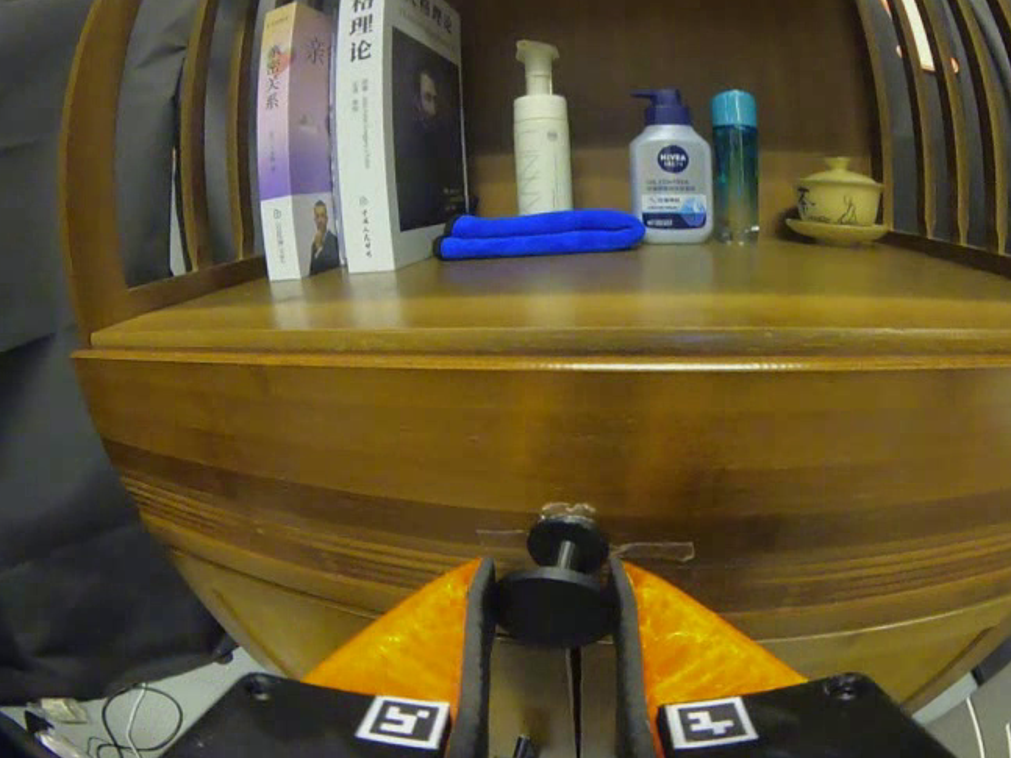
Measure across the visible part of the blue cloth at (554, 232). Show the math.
Real size: about 13.5 cm
Endpoints: (440, 239), (643, 227)
Size in the image = sqrt((643 - 440)^2 + (239 - 227)^2) = 203 px
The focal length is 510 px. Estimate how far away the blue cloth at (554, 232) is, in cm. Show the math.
Depth = focal length * real size / size in the image = 510 * 13.5 / 203 = 33.9 cm
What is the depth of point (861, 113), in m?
0.383
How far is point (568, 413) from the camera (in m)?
0.147
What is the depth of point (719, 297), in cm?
18.5
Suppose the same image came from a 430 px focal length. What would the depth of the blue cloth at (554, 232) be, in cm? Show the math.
Depth = focal length * real size / size in the image = 430 * 13.5 / 203 = 28.6 cm
